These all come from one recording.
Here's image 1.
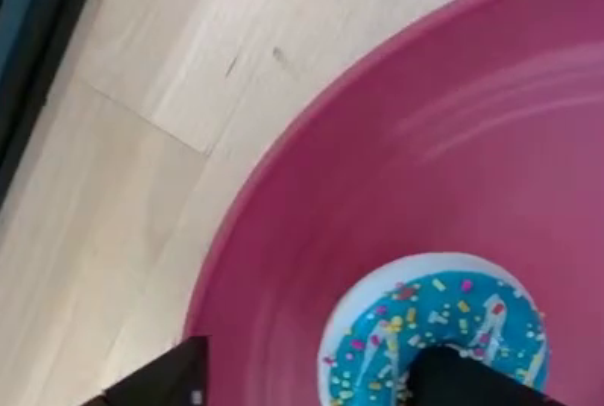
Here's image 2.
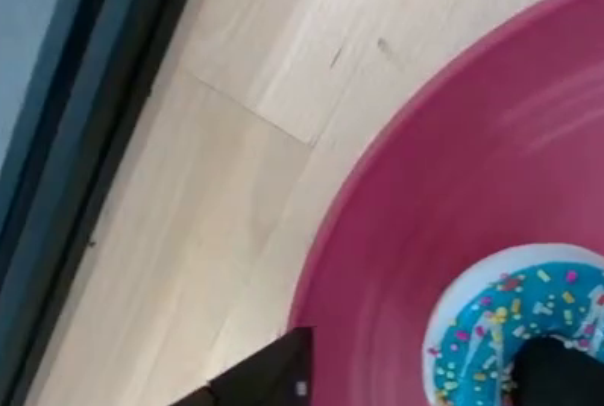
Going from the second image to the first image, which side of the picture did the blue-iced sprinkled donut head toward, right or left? left
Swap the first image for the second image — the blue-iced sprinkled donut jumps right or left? right
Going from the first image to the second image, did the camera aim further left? yes
